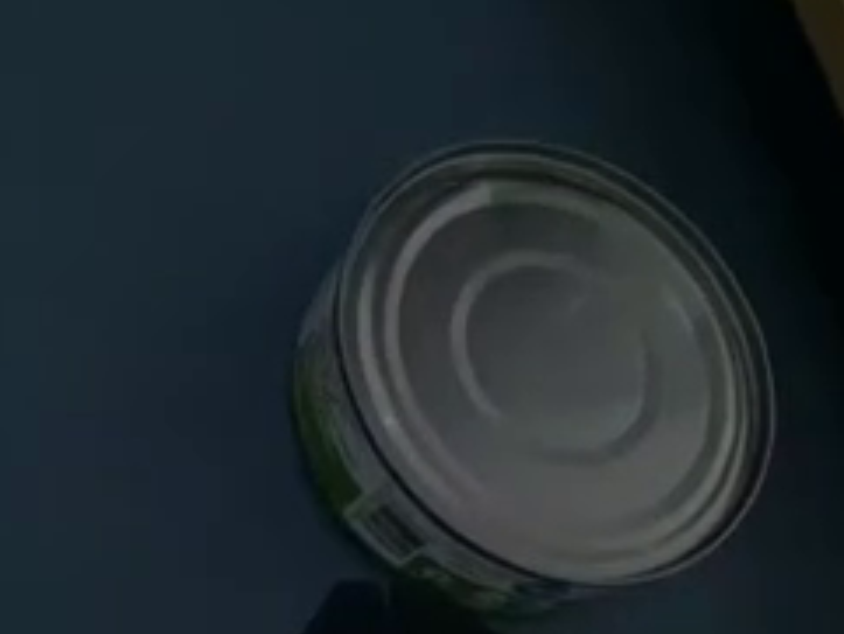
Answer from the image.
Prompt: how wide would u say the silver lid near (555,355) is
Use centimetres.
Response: 8

